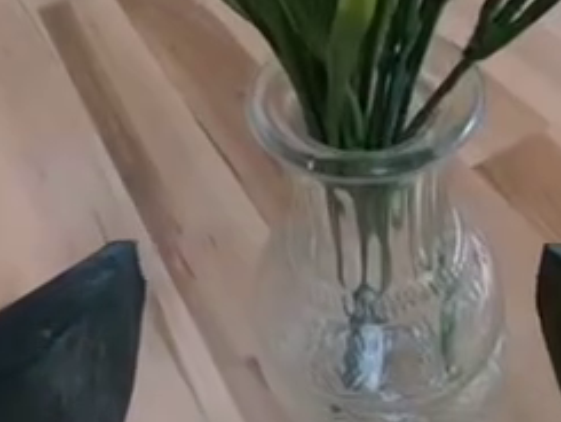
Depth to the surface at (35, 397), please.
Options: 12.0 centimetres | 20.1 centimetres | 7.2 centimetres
7.2 centimetres

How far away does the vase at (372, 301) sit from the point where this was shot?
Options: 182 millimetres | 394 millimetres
182 millimetres

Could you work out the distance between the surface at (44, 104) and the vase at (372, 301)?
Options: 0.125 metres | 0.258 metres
0.258 metres

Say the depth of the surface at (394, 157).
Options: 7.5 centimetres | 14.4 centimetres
14.4 centimetres

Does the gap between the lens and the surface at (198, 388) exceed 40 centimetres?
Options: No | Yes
No

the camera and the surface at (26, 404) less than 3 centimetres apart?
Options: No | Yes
No

